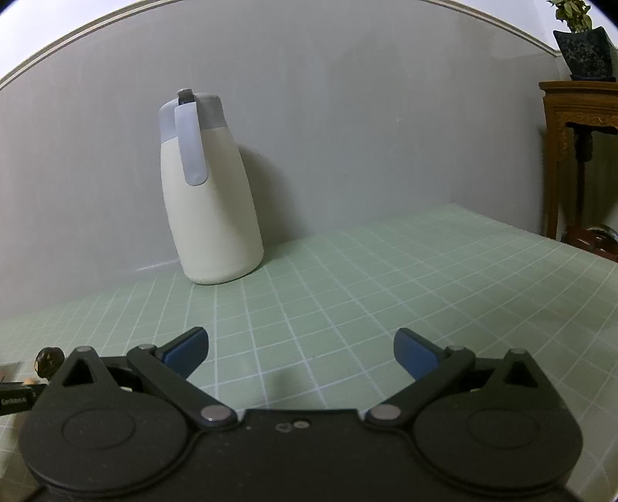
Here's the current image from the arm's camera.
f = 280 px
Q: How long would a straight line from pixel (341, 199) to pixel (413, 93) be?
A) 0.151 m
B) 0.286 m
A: B
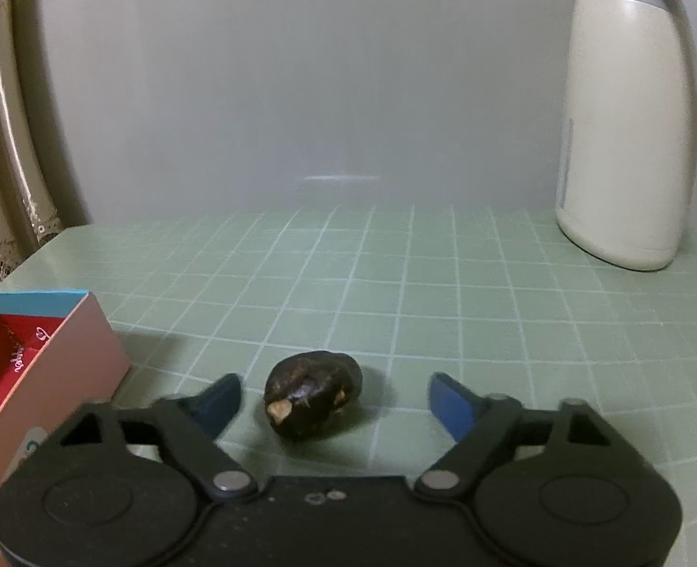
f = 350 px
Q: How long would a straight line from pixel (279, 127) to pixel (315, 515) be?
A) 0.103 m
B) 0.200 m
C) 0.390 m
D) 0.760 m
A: C
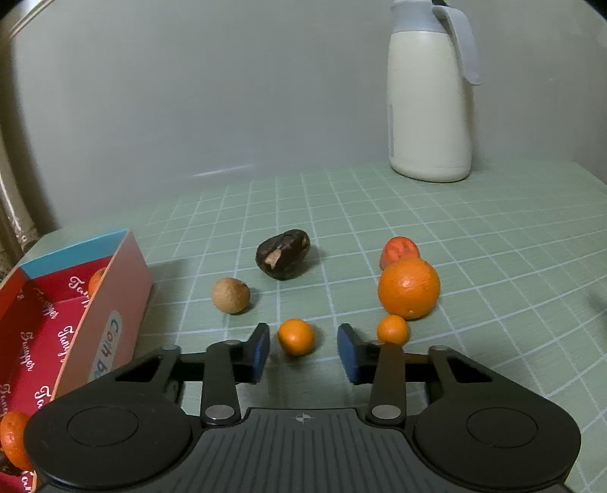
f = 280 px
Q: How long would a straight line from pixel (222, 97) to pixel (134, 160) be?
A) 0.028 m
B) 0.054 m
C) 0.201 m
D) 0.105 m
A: C
